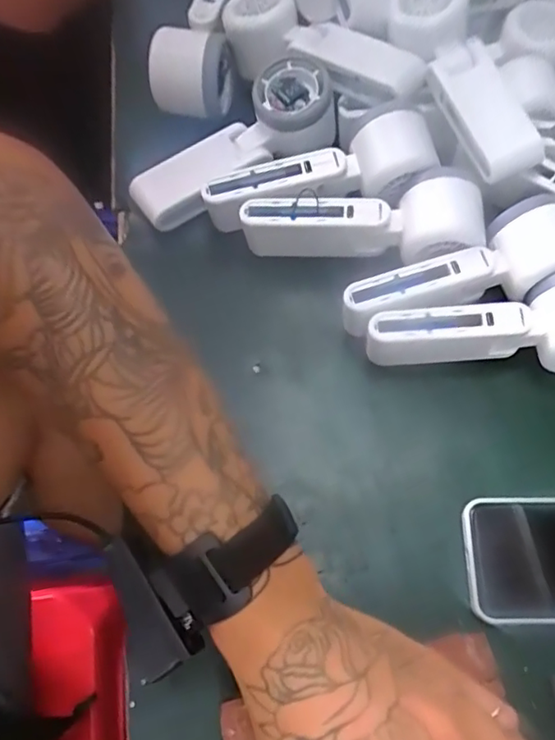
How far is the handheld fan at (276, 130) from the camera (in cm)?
41.2
